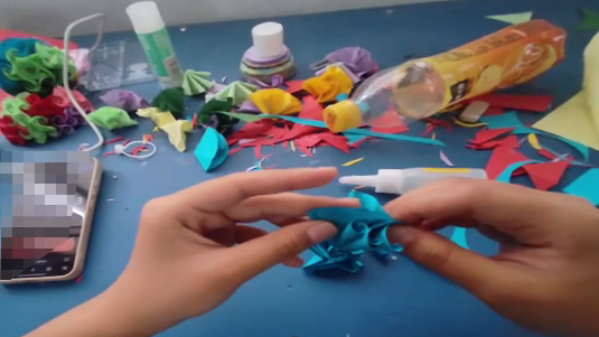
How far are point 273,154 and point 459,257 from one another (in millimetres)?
220

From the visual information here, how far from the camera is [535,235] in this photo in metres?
0.144

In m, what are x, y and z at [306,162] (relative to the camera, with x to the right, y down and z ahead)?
(0.004, -0.005, 0.333)

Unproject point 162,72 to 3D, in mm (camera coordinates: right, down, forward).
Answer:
(-150, -134, 399)

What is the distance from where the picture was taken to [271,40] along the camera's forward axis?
405 millimetres

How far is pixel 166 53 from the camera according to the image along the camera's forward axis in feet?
1.246

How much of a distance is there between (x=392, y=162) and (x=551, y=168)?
0.116 meters

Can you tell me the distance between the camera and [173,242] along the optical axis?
0.458 ft

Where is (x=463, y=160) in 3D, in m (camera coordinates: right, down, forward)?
(0.133, -0.004, 0.334)

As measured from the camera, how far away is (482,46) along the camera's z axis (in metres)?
0.353

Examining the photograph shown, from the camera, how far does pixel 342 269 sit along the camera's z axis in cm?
24.3

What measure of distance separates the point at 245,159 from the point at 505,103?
0.803 feet

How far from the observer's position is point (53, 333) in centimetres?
13.4

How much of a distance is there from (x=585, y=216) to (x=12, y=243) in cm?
34.6

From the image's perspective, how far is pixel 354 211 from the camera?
15.6 cm

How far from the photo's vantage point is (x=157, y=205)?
144 millimetres
